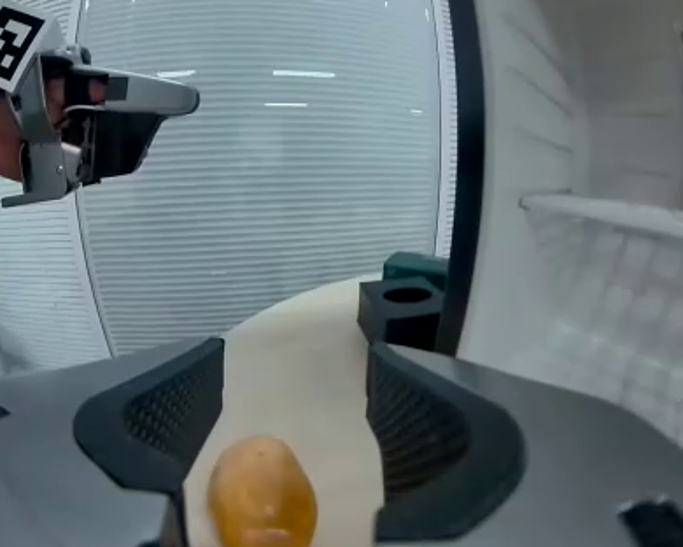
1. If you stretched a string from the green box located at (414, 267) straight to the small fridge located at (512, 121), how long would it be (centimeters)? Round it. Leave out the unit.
35
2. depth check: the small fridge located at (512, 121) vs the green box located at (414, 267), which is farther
green box
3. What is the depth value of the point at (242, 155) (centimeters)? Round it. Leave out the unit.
60
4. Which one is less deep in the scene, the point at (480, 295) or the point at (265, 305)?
point at (480, 295)
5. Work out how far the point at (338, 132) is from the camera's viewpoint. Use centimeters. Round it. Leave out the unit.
65
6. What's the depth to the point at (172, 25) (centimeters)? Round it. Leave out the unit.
40
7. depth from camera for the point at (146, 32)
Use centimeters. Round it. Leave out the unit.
38
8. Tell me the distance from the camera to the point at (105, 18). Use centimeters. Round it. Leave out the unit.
32
